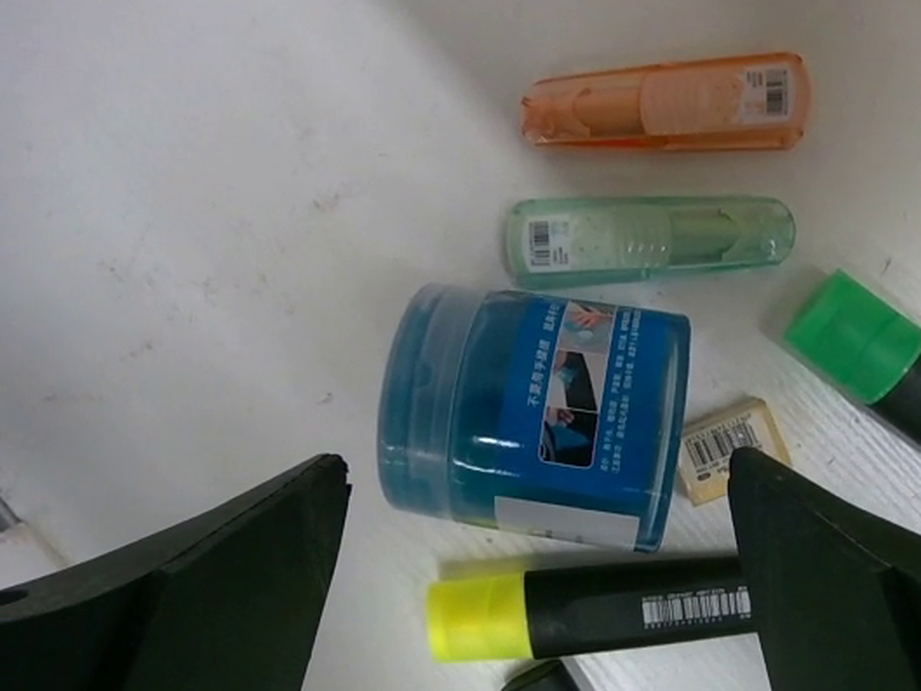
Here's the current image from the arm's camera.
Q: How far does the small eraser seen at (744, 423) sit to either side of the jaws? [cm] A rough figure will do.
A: right 6 cm
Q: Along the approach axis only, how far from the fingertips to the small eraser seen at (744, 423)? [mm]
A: 38 mm
